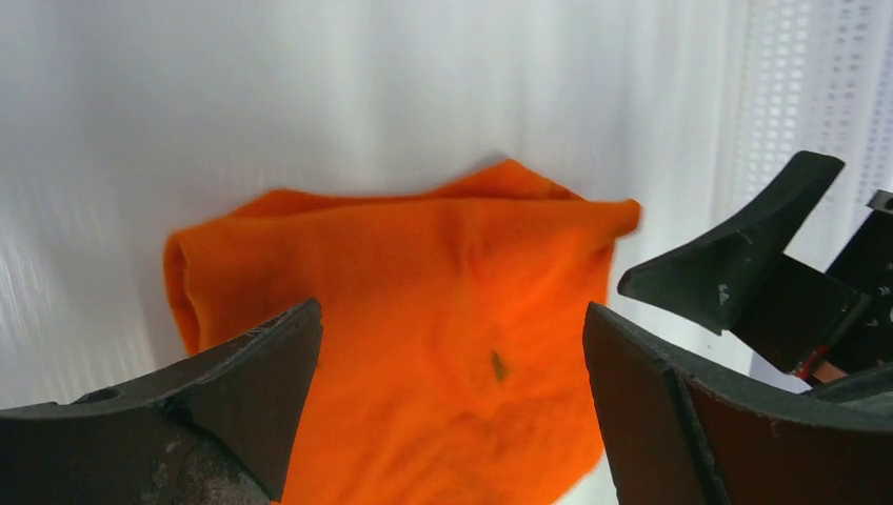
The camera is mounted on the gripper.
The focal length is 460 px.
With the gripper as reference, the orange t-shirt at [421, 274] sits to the left.
